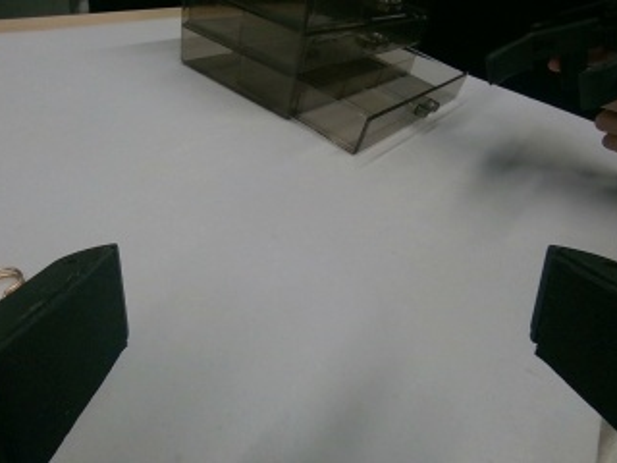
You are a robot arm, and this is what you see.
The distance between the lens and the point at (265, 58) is 0.328 m.
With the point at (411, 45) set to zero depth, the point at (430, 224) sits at -0.187 m.
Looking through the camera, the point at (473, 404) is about 0.180 m away.
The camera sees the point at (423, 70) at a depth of 0.480 m.
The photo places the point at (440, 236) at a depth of 0.269 m.
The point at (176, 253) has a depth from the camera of 0.206 m.
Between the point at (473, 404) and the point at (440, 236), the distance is 0.115 m.
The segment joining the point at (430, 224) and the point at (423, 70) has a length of 0.275 m.
